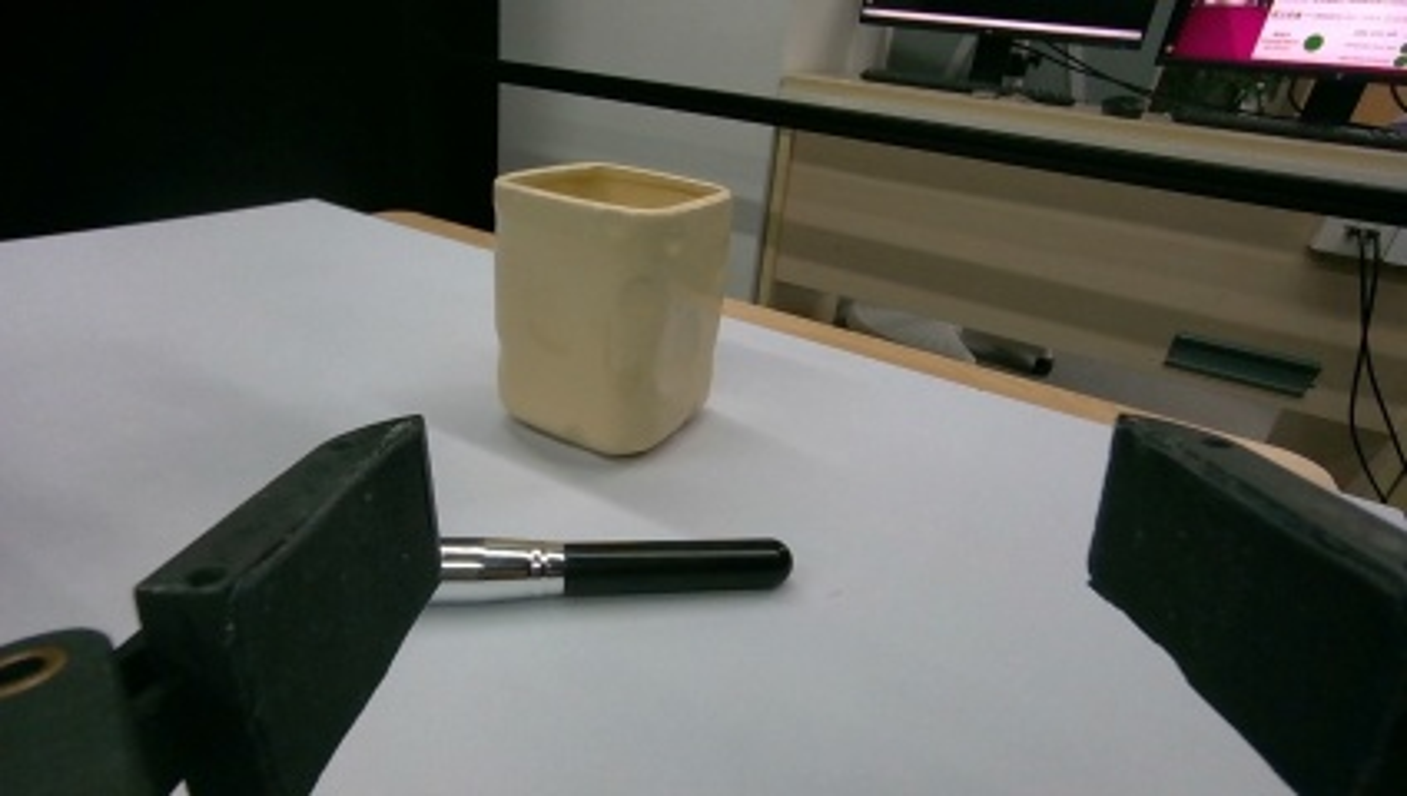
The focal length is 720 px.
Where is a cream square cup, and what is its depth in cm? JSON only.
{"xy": [612, 230], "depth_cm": 26.5}
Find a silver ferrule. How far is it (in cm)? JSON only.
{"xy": [489, 568], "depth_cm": 22.8}
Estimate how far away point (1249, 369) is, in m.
1.236
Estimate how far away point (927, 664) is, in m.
0.227
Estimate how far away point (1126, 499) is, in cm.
9.0
